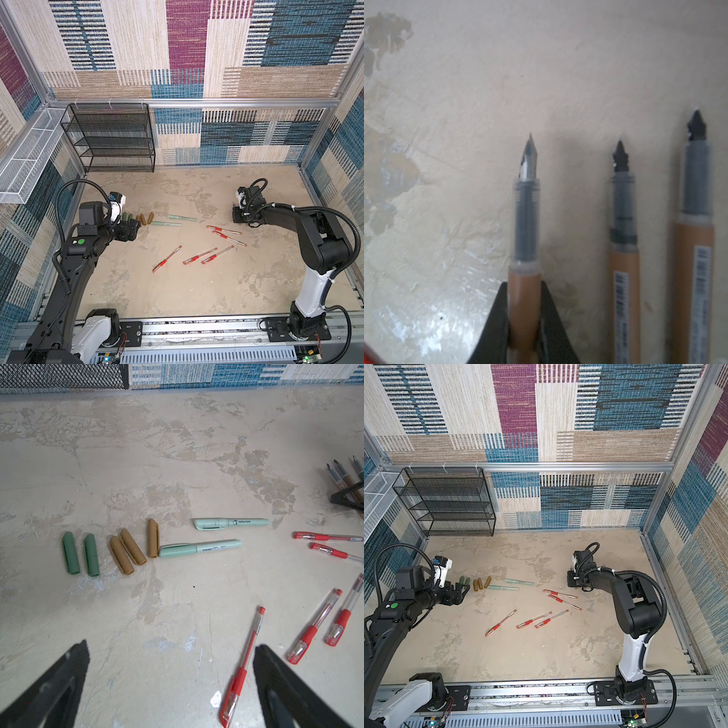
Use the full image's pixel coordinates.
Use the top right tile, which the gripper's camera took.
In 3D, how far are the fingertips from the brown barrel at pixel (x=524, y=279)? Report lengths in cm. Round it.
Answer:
3 centimetres away.
